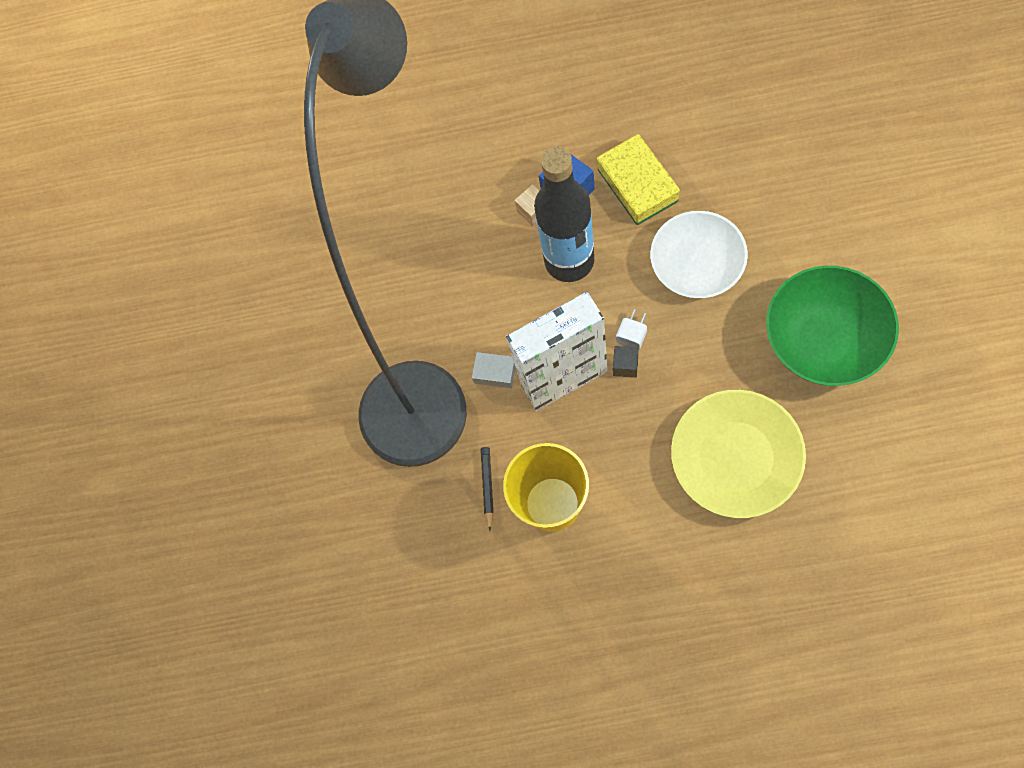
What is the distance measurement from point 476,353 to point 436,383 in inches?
2.25

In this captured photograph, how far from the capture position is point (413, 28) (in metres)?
1.385

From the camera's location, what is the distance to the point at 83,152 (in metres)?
1.380

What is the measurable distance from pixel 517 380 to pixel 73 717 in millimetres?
611

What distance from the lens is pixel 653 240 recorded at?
122.5 cm

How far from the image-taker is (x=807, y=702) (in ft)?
3.531

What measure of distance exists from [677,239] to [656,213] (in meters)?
0.044

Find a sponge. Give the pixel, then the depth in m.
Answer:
(638, 179), 1.248 m

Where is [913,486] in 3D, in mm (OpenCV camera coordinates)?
(430, 110, 1132)

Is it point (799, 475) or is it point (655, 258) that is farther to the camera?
point (655, 258)

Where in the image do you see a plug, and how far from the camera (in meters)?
[631,332], 1.195 meters

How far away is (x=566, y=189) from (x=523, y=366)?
7.29 inches

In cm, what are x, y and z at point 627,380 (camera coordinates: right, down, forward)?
(13.2, -0.4, 120.4)

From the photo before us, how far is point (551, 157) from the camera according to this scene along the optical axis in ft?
3.417

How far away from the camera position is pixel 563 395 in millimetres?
1202

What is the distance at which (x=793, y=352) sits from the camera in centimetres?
118.6

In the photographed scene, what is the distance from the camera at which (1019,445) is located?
3.721 ft

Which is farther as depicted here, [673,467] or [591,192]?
[591,192]
